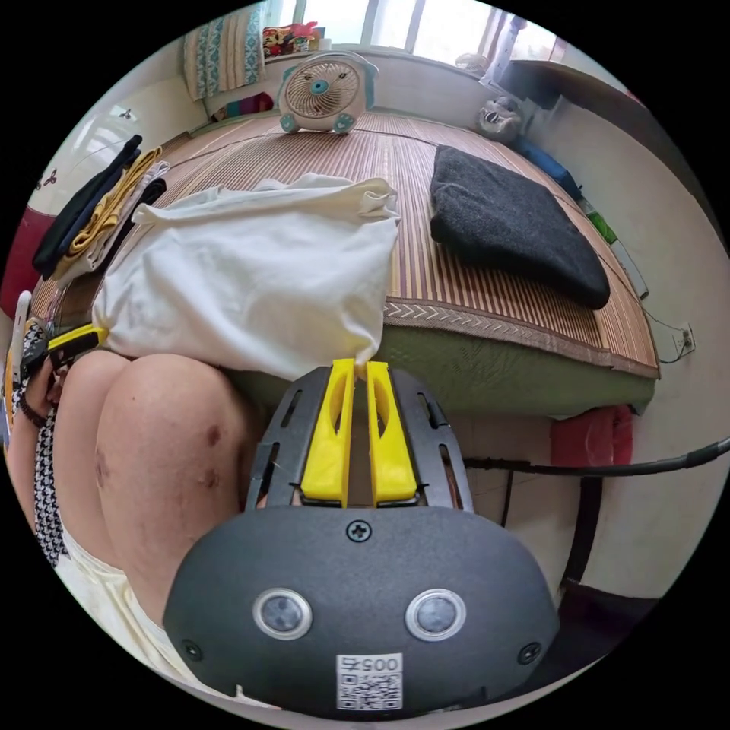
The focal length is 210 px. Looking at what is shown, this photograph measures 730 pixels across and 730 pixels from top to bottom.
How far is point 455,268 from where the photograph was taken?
0.728 ft

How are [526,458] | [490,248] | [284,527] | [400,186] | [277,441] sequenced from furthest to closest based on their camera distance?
[526,458] > [400,186] > [490,248] > [277,441] > [284,527]

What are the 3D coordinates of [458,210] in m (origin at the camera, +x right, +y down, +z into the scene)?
(0.109, -0.188, 0.199)

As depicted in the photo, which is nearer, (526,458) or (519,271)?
(519,271)

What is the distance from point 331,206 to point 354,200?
0.030 meters

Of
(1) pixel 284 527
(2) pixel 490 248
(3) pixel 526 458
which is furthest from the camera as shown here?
(3) pixel 526 458

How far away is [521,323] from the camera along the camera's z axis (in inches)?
8.16

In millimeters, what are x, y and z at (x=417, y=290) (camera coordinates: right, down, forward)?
(52, -81, 209)

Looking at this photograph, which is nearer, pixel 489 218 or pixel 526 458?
pixel 489 218

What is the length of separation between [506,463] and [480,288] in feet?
2.232

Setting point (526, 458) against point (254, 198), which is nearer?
point (254, 198)

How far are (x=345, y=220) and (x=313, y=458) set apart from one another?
25.8 cm

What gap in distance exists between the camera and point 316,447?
7.2 cm

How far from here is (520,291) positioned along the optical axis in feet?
0.734

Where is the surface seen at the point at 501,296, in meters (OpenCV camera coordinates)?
(0.159, -0.085, 0.216)

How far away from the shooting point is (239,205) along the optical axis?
21.5 centimetres

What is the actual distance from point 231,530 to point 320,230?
0.269 meters

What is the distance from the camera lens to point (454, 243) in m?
0.193

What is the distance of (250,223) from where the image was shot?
0.217 metres

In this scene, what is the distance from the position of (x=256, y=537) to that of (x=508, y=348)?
0.834ft

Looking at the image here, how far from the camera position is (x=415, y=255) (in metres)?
0.225

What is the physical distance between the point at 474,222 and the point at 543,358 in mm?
182

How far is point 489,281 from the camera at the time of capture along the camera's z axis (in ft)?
0.725
